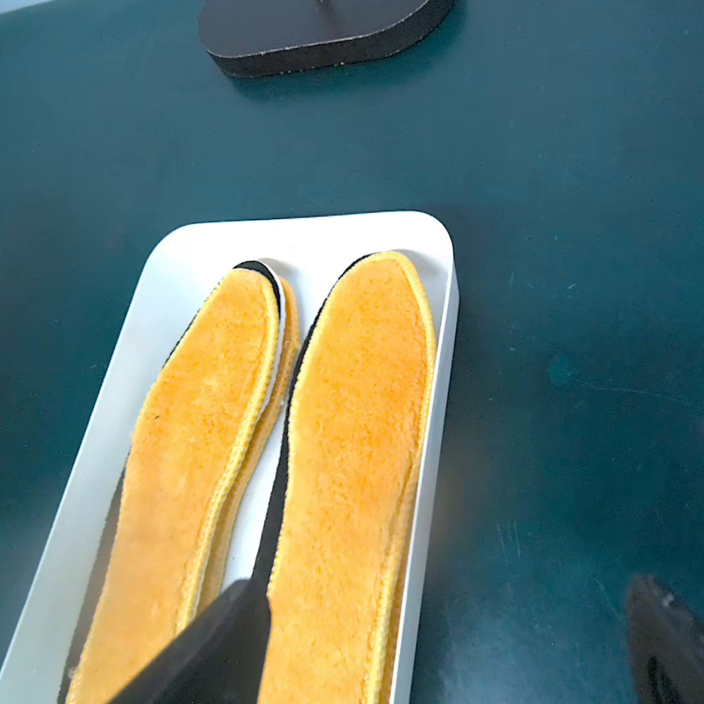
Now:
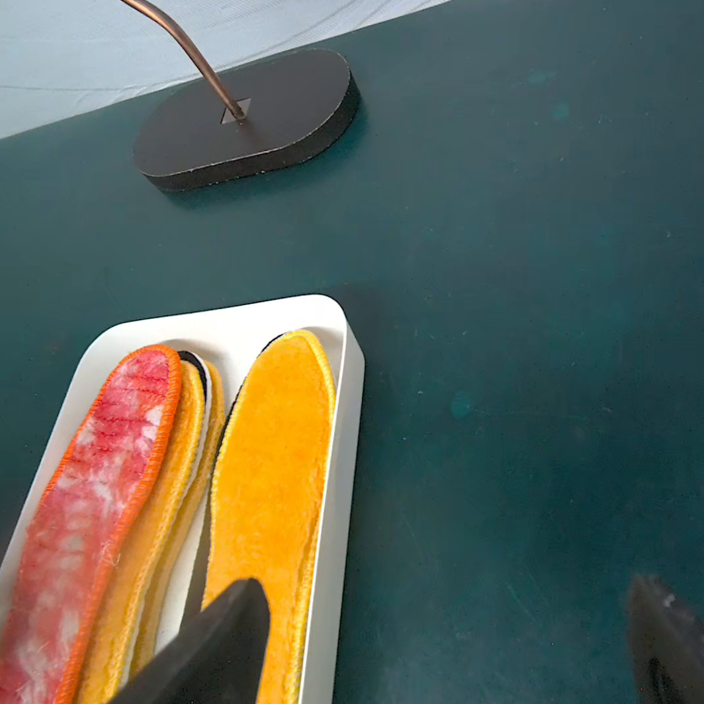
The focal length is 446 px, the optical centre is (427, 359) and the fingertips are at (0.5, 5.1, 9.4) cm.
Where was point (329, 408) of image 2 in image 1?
[427, 347]
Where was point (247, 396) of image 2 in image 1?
[329, 320]
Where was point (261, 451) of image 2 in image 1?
[346, 385]
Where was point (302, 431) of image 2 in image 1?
[394, 368]
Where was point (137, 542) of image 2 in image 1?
[210, 464]
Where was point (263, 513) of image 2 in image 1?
[349, 454]
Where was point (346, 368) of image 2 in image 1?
[449, 302]
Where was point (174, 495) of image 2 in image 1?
[248, 419]
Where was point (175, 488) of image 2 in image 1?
[249, 412]
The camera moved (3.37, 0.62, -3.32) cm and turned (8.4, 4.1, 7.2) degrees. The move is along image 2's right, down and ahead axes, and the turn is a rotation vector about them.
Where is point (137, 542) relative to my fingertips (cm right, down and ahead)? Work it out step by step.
In image 1: (210, 464)
Lens distortion: small, but non-square pixels can throw off triangulation
Depth by eye ≈ 23.6 cm
Right of the camera ≈ -15.4 cm
Down from the camera ≈ 9.1 cm
Offset = (right, down, depth) - fingertips = (-15.4, 9.1, 23.6) - (0.5, 5.1, 9.4) = (-15.9, 4.0, 14.2) cm
If I closed now, would that point be between the fingertips? no
